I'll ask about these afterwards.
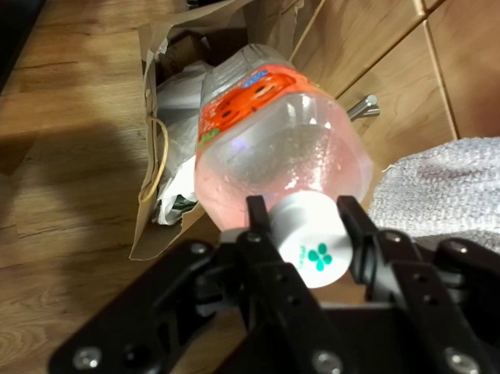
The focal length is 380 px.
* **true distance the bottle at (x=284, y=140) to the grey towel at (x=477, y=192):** 11.8 centimeters.
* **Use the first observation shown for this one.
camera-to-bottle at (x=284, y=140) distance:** 19.3 centimeters.
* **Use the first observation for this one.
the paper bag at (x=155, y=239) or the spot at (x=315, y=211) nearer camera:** The spot at (x=315, y=211).
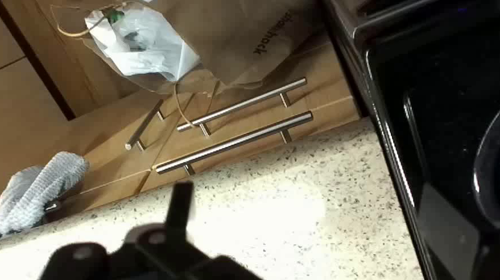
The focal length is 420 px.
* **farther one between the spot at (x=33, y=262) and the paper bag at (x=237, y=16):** The paper bag at (x=237, y=16).
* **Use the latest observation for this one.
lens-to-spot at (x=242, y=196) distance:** 42.8 centimeters.
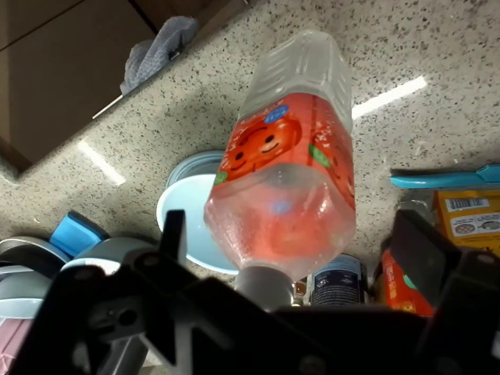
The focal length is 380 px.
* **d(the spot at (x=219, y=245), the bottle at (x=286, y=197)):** 5.8 centimeters.
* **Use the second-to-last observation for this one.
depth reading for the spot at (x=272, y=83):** 70.0 centimeters.
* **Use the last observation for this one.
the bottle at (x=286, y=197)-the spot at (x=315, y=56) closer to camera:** The bottle at (x=286, y=197).
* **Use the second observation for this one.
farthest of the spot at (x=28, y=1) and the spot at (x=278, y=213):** The spot at (x=28, y=1).
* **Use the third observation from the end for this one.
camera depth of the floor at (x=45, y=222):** 85.3 centimeters.
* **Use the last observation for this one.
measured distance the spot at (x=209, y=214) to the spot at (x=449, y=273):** 14.5 centimeters.
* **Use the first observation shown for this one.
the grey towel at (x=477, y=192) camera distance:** 22.2 centimeters.
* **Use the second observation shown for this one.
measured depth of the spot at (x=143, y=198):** 44.7 centimeters.
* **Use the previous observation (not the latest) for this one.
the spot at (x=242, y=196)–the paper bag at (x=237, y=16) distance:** 38.8 centimeters.
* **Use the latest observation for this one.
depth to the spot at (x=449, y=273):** 12.8 centimeters.
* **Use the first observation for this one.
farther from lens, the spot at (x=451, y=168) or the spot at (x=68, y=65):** The spot at (x=68, y=65).
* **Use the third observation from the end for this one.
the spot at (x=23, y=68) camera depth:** 89.3 centimeters.
